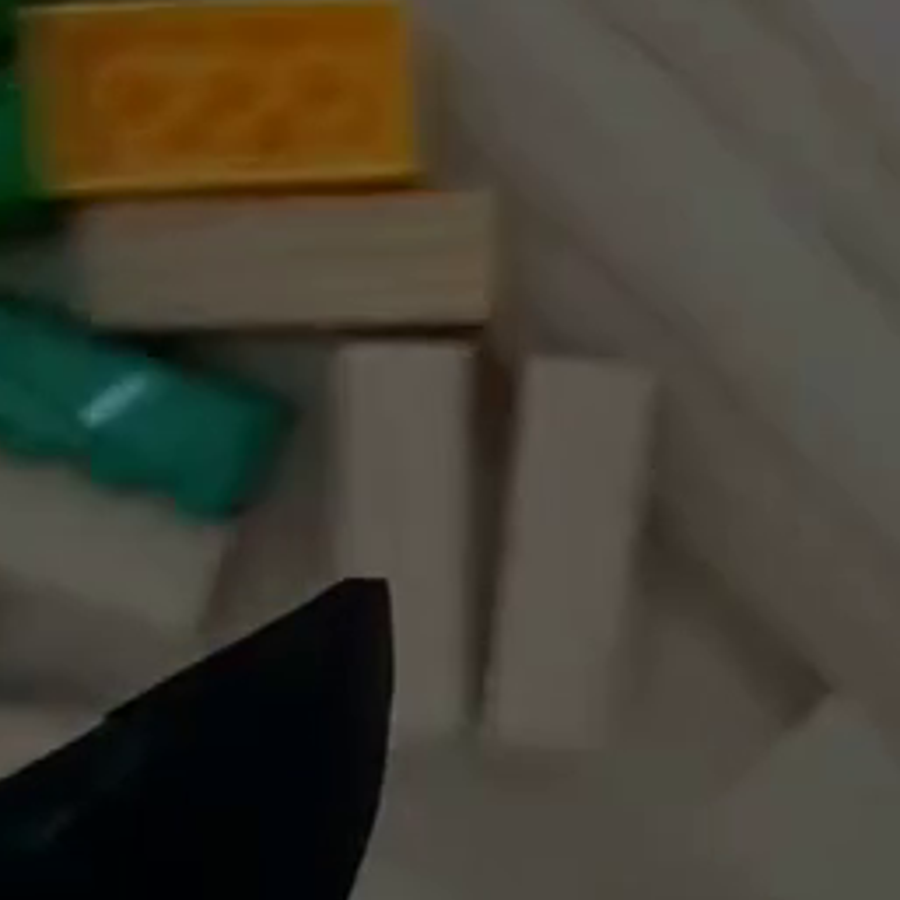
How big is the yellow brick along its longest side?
6.5 cm
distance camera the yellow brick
19.2 cm
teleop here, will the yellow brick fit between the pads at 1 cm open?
no
